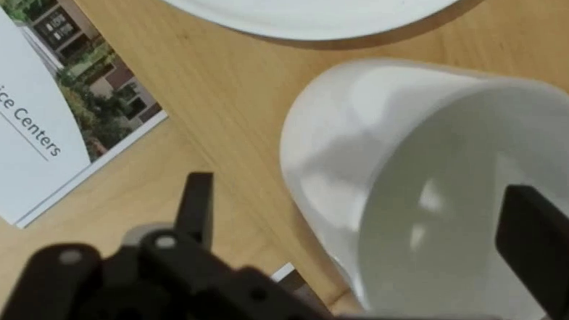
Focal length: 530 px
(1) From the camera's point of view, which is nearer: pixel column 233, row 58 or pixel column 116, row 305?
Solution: pixel column 116, row 305
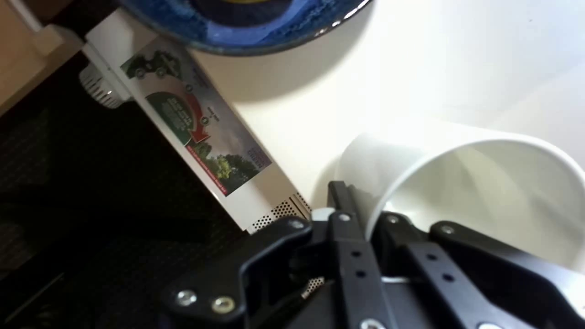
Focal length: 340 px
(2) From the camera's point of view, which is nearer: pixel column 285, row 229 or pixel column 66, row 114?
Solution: pixel column 285, row 229
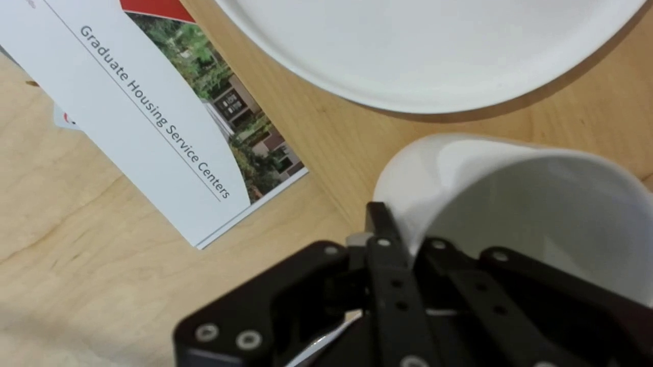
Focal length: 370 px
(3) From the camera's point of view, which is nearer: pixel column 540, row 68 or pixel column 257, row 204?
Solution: pixel column 540, row 68
